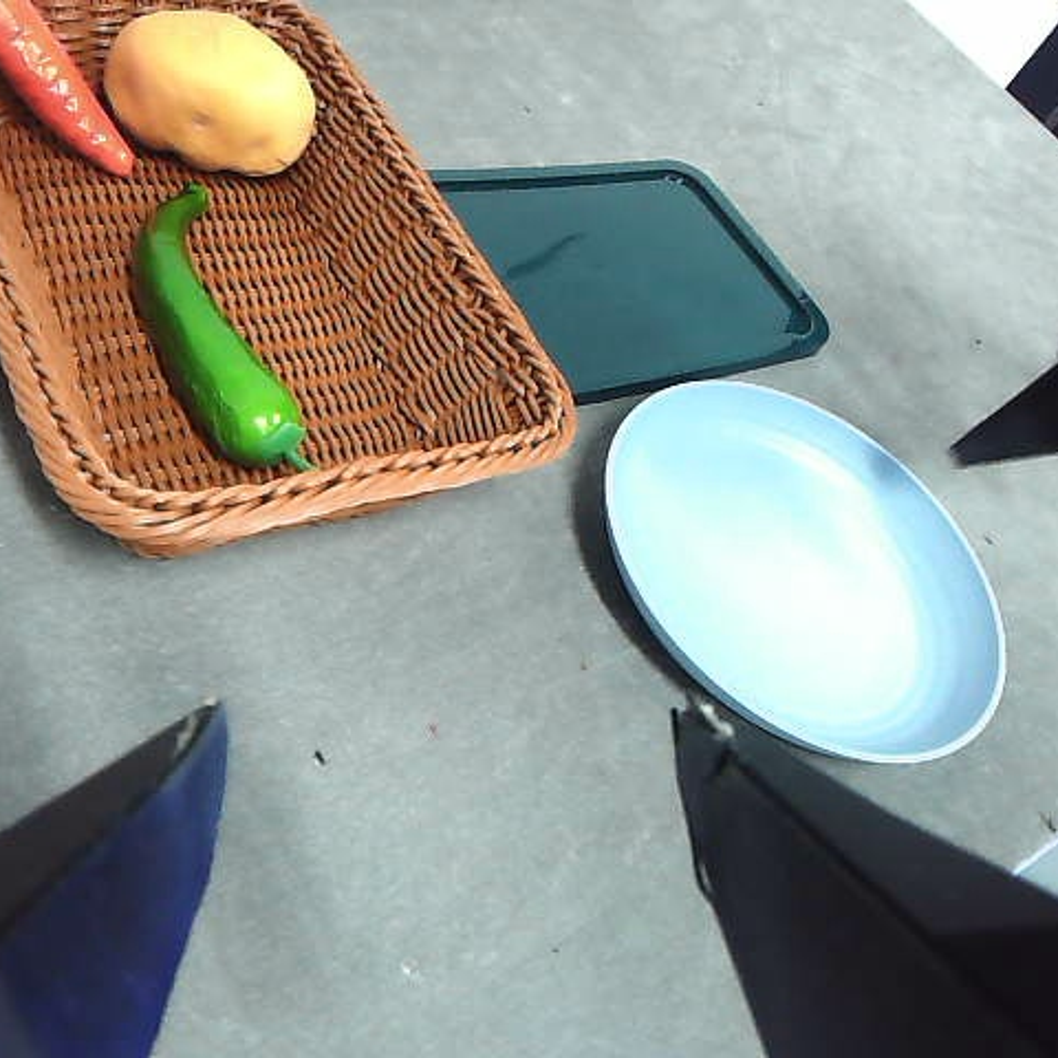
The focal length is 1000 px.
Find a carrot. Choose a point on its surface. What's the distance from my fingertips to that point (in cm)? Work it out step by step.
Where the fingertips would meet: at (454, 732), depth ≈ 13.3 cm
Carrot: at (36, 65), depth ≈ 40.4 cm
Forward = object depth - fingertip depth = 40.4 - 13.3 = 27.1 cm
Right of the fingertips ≈ -16.8 cm
Down from the fingertips ≈ -21.4 cm
Total distance = √(forward² + right² + down²) = √(27.1² + (-16.8)² + (-21.4)²) = 38.4 cm
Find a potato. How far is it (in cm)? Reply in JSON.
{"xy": [212, 87], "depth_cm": 42.3}
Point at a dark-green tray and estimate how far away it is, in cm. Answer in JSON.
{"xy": [627, 263], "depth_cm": 56.2}
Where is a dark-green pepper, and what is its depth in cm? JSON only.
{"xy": [208, 344], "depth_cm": 36.6}
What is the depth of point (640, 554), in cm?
43.7
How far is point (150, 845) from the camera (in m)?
0.10
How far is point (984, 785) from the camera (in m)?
0.43
